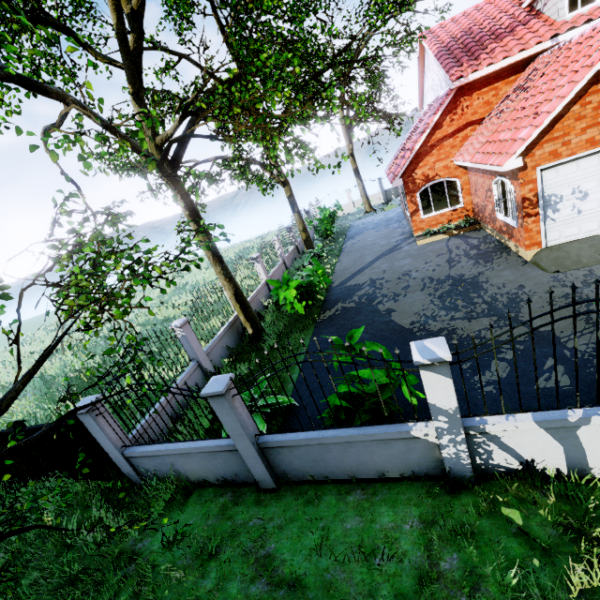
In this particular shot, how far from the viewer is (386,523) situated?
430 centimetres

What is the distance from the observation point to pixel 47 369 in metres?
16.6

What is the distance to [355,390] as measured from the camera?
5.11 meters

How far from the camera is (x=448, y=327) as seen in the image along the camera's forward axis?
8.31 meters

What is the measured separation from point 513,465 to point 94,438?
772 cm

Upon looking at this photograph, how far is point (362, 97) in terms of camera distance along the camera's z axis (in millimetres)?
7207

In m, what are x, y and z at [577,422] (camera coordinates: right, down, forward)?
(3.46, 1.52, 3.73)

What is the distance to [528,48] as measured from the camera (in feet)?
38.1

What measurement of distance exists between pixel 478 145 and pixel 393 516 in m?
13.1

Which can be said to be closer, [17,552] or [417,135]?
[17,552]

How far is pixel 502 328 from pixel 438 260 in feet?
19.2

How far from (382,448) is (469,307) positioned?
5.96 m

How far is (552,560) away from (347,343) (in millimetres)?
3266

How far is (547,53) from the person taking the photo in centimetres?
1109

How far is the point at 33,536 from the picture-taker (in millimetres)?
6383

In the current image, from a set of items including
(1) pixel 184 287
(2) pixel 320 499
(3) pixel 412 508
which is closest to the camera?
(3) pixel 412 508

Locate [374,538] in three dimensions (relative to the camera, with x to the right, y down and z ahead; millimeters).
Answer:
(1037, 3321, 4176)

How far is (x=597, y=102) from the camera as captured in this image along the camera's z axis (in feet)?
26.2

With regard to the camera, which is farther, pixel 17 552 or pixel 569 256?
pixel 569 256

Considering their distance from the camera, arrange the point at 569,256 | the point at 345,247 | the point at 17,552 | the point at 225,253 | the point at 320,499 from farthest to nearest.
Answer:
the point at 225,253, the point at 345,247, the point at 569,256, the point at 17,552, the point at 320,499

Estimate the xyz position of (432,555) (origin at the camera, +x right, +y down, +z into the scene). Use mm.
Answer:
(1668, 3212, 3771)

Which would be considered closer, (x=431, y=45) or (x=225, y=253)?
(x=431, y=45)

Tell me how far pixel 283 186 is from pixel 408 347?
13.8 metres
